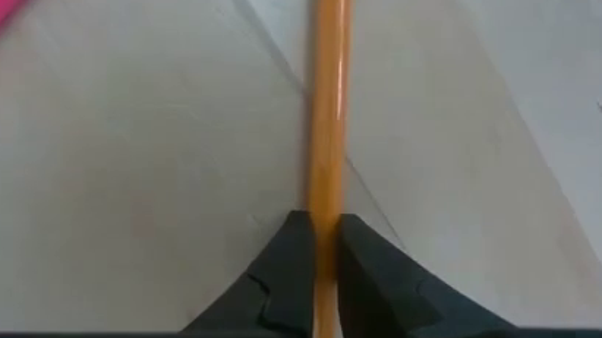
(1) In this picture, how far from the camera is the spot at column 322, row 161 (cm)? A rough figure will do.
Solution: approximately 9 centimeters
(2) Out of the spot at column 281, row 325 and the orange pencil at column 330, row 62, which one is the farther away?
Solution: the orange pencil at column 330, row 62
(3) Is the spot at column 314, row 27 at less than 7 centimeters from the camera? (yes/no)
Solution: no
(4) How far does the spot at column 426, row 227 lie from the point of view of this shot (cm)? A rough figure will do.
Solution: approximately 10 centimeters
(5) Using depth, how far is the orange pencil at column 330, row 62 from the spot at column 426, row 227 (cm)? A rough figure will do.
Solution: approximately 4 centimeters
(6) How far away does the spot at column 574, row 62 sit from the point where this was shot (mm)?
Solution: approximately 109 millimeters
